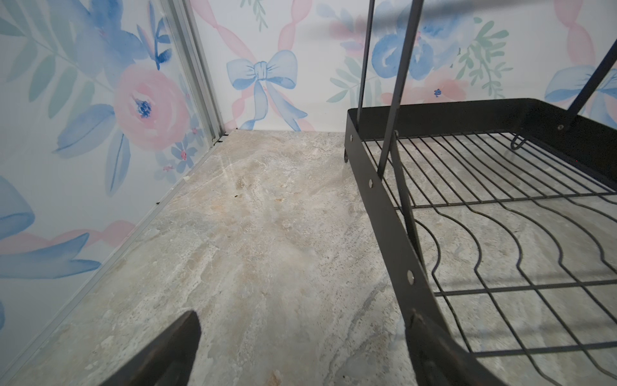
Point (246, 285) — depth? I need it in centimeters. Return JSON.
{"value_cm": 20.0}
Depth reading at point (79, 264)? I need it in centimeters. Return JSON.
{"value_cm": 25.4}
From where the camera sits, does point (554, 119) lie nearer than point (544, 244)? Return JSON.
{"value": false}
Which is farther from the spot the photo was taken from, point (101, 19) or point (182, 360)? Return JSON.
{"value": "point (101, 19)"}
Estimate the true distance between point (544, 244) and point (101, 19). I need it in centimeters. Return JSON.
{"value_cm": 53.3}
